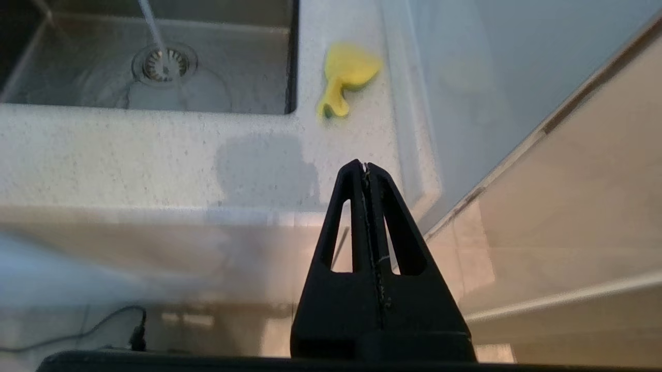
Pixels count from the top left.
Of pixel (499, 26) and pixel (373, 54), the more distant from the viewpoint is pixel (373, 54).
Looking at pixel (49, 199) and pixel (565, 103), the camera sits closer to pixel (565, 103).
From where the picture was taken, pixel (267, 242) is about 0.332 meters away.
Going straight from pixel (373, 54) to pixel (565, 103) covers 0.263 meters.
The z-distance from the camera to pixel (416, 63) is 0.316 meters.
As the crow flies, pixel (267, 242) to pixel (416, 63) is 0.227 meters.
